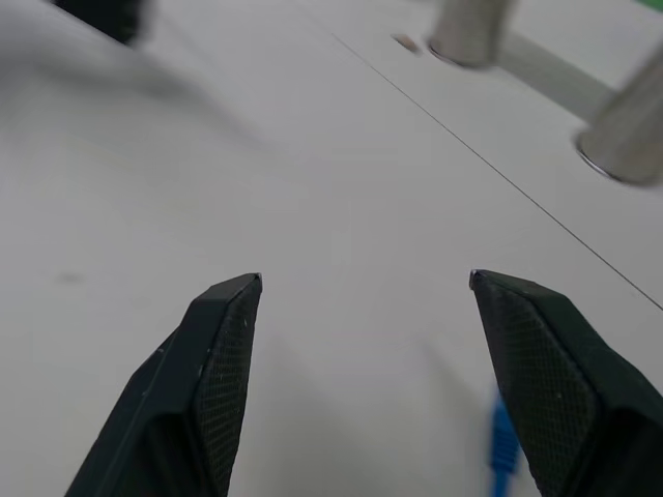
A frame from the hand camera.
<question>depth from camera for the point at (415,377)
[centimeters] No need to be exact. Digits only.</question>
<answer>14</answer>
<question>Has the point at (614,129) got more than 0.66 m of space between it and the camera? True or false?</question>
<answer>false</answer>
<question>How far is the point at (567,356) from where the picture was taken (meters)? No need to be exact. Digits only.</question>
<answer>0.06</answer>
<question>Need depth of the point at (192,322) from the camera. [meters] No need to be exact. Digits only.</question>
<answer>0.07</answer>
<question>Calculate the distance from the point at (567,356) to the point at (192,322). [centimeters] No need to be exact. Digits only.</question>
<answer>6</answer>
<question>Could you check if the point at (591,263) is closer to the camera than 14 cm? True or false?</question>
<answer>false</answer>
